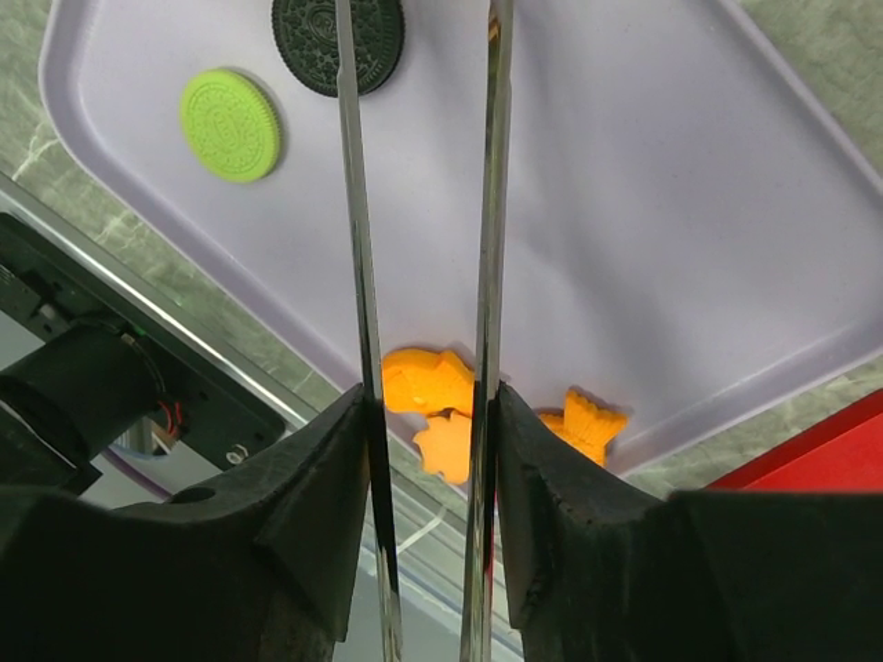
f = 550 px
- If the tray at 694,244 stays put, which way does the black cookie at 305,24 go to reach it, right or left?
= right
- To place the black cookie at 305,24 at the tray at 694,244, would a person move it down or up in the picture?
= down
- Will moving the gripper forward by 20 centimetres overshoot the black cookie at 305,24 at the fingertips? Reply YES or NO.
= YES
